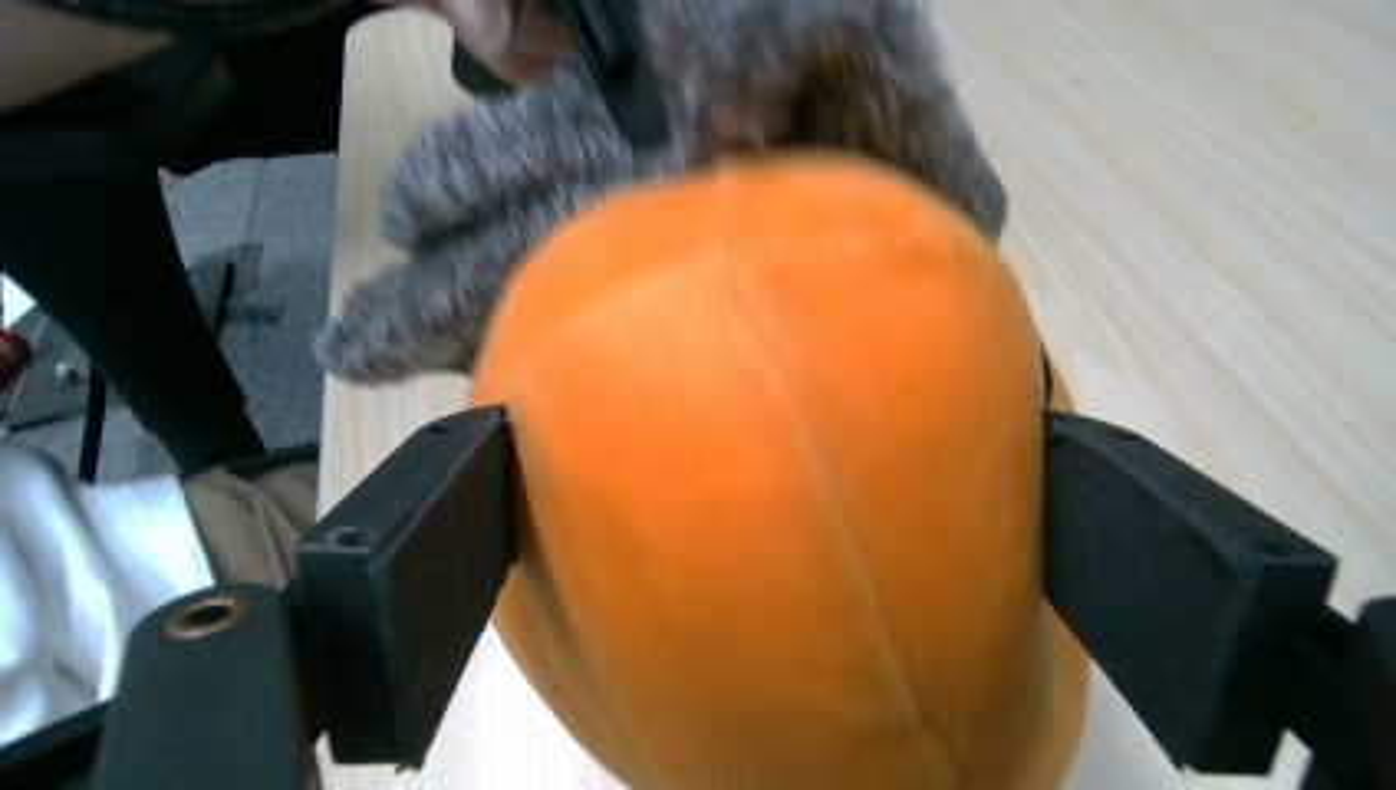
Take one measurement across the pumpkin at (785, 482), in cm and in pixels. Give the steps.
Actual size ≈ 6.6 cm
Endpoints: (520, 510), (1041, 456)
Apparent size = √((1041 − 520)² + (510 − 456)²) = 524 px
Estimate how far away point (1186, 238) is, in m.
0.265
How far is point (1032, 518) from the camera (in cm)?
8.8
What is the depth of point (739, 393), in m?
0.075
